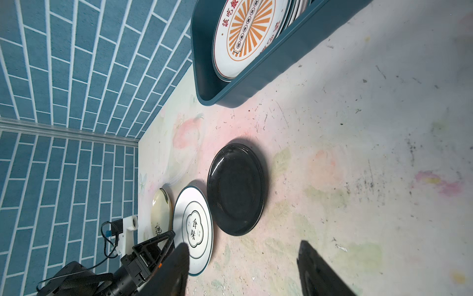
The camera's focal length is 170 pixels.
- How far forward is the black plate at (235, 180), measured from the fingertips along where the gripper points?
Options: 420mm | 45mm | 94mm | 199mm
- 199mm
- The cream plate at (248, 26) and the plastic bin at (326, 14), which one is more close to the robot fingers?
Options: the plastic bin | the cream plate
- the plastic bin
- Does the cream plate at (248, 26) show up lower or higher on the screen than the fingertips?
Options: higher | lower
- higher
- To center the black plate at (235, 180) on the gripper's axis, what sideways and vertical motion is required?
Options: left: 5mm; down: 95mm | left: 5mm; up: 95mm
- left: 5mm; down: 95mm
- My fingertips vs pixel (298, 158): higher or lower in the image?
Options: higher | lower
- lower
